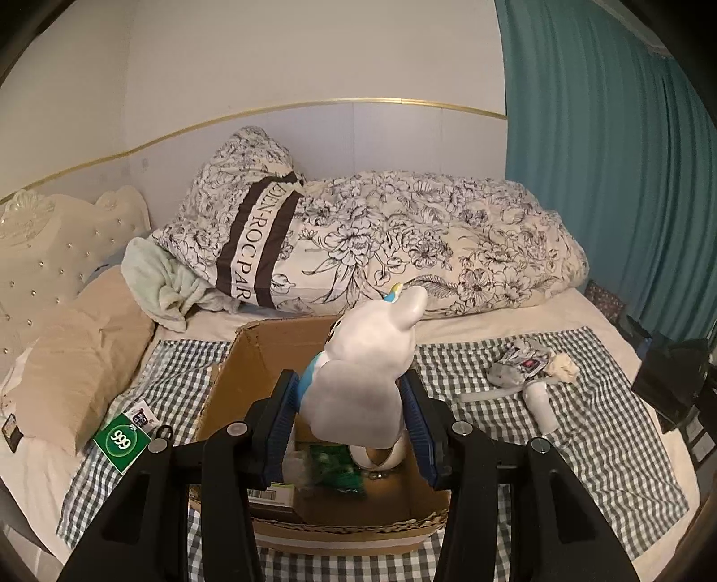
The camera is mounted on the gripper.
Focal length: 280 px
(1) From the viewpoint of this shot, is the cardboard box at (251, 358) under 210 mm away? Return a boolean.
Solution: false
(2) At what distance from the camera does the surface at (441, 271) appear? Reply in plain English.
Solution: 578 mm or so.
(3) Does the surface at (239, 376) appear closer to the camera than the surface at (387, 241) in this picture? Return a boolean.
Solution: true
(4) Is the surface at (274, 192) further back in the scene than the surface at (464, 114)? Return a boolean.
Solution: false
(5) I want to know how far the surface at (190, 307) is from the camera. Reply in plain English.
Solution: It's about 709 mm away.
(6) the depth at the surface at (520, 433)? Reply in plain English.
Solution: The depth is 346 mm.
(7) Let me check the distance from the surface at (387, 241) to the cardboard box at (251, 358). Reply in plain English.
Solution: I get 379 mm.
